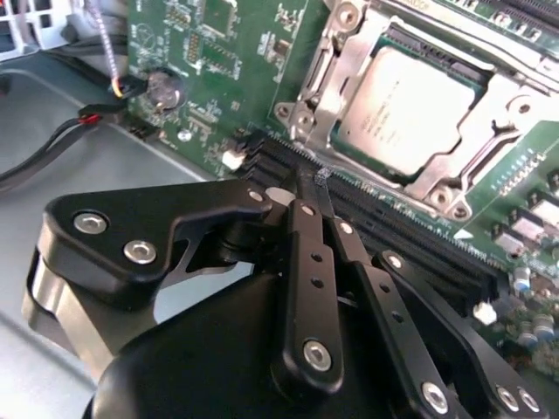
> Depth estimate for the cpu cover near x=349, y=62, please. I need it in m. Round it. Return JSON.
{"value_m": 0.13}
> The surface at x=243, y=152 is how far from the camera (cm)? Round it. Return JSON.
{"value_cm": 18}
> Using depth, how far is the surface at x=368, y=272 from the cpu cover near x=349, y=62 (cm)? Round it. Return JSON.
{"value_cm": 8}
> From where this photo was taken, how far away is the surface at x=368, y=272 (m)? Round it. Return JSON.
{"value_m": 0.10}
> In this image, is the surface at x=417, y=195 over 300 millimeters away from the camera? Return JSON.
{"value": false}
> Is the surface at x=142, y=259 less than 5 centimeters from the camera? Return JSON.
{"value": false}
